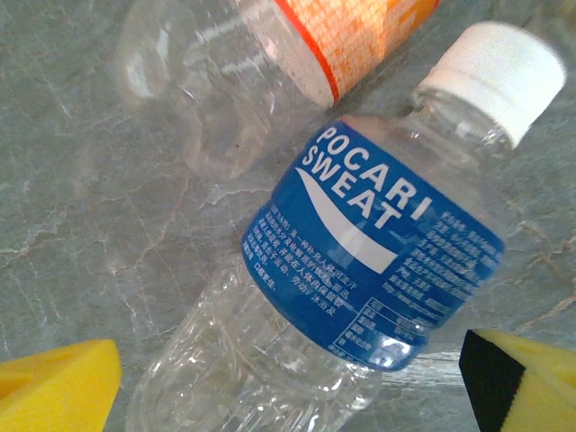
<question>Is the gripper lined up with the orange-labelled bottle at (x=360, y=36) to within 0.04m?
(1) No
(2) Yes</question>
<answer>1</answer>
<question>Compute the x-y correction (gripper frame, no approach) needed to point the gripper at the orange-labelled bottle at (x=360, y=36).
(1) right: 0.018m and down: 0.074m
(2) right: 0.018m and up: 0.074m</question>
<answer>2</answer>
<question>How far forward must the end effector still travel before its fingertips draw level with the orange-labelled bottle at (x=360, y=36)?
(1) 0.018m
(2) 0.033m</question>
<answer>2</answer>
